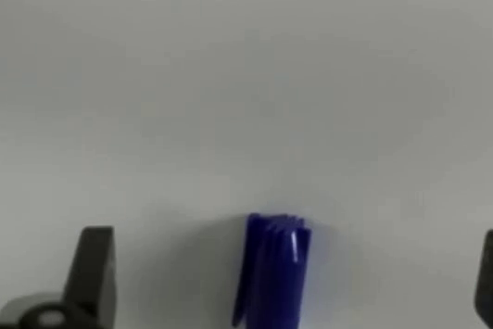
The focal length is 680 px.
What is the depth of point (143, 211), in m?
0.210
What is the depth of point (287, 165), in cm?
20.0
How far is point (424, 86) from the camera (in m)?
0.188
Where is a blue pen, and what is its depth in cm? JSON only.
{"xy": [267, 309], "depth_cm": 20.8}
